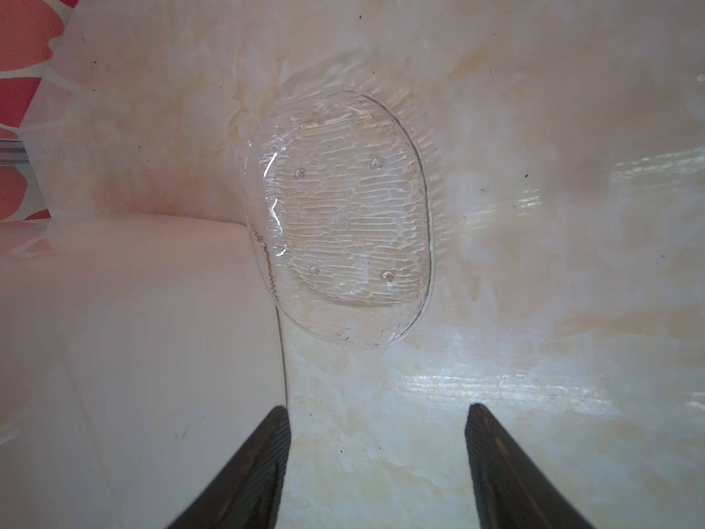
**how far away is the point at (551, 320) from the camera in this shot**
approximately 14.1 cm

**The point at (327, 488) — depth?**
approximately 29.8 cm

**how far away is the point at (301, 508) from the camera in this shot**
approximately 33.9 cm

